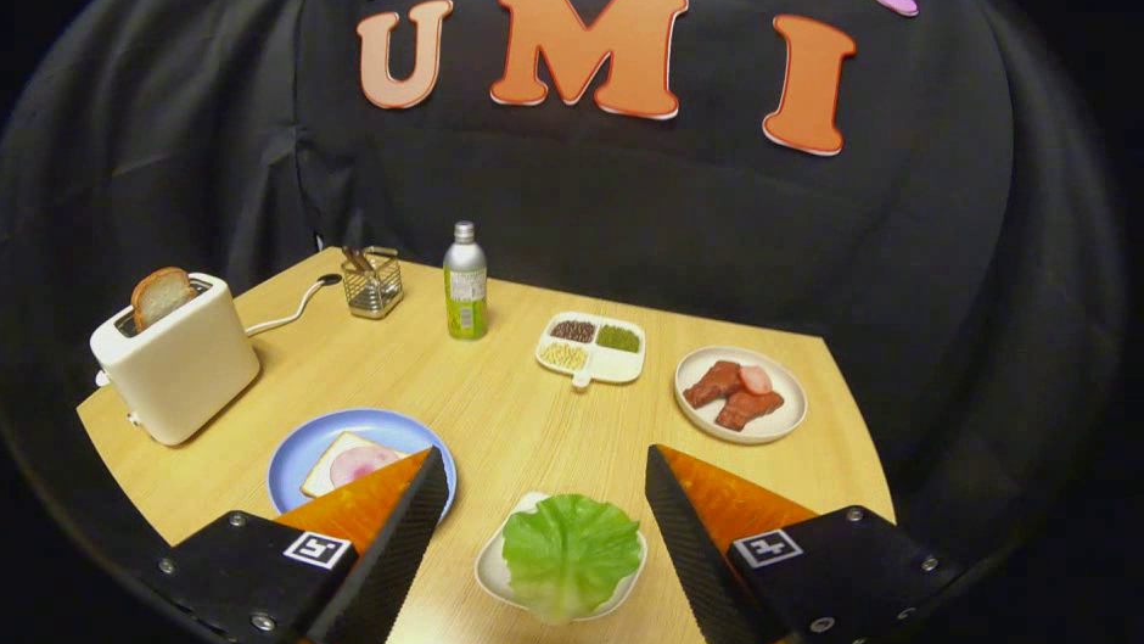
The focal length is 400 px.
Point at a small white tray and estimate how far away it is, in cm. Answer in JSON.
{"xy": [613, 364], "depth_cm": 55.3}
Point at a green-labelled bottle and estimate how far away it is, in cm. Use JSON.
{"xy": [467, 258], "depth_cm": 54.9}
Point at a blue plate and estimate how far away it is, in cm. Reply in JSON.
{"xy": [380, 425], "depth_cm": 39.7}
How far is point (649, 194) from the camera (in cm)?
71.2
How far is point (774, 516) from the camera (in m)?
0.081
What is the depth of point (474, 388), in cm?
51.1
